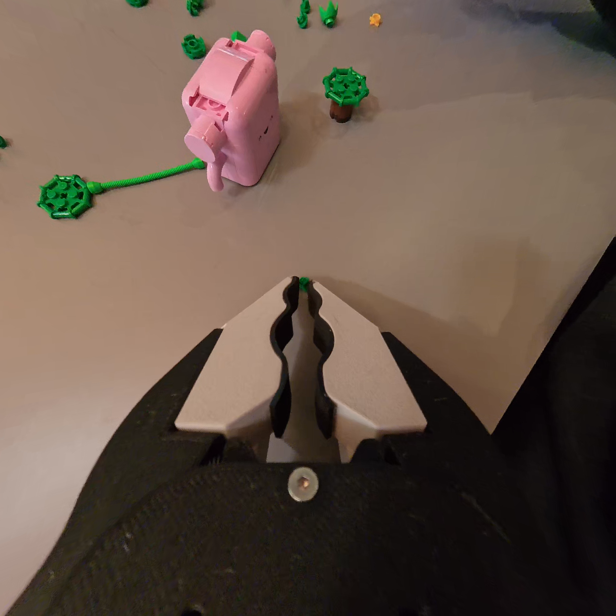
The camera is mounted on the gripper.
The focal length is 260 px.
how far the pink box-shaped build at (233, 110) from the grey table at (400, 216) Close to 11.3cm.
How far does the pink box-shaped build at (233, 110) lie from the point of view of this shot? It's 12.1cm away.
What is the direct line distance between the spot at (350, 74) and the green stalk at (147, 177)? I get 14.6cm.
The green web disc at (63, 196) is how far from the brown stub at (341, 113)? The distance is about 18.3cm.
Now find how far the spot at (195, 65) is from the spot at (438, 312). About 23.9cm.
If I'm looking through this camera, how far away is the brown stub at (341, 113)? Estimated at 17.6cm.
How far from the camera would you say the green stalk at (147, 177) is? 16.1cm.
